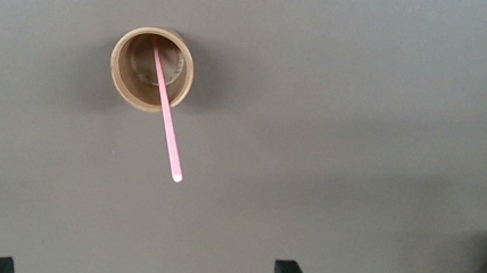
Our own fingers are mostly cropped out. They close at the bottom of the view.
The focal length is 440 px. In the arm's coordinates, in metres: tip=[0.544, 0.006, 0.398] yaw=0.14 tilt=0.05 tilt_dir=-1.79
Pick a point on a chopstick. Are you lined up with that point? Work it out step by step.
Chopstick: pixel (167, 127)
Spot straight below the gripper: (168, 130)
Offset right in the picture ≈ -0.001 m
Offset up in the picture ≈ 0.002 m
Picture right, in the arm's axes = (cos(yaw), sin(yaw)) = (cos(0.14), sin(0.14)) = (0.990, 0.140)
Picture up, in the arm's axes = (-sin(yaw), cos(yaw)) = (-0.140, 0.990)
Move = offset right × picture right + offset up × picture up = -0.001 × (0.990, 0.140) + 0.002 × (-0.140, 0.990) = (-0.001, 0.002) m
Goal = tip + move = (0.544, 0.006) + (-0.001, 0.002) = (0.543, 0.008) m
Length of the move = √((-0.001)² + 0.002²) = 0.002 m
Lined up (within 0.02 m)? 0.002 < 0.02, so yes
